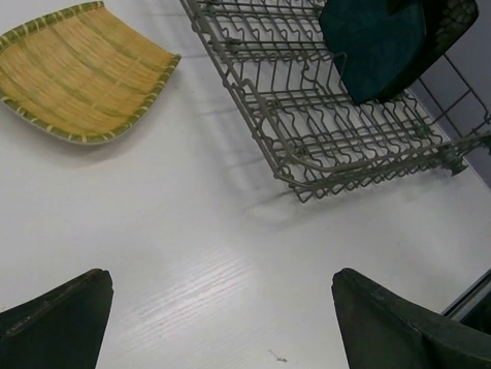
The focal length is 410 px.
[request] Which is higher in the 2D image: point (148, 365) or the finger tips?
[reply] the finger tips
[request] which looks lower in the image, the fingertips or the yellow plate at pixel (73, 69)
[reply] the fingertips
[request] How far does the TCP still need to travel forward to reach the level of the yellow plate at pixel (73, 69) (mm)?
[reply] 361
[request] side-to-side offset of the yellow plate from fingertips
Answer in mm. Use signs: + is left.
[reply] +185
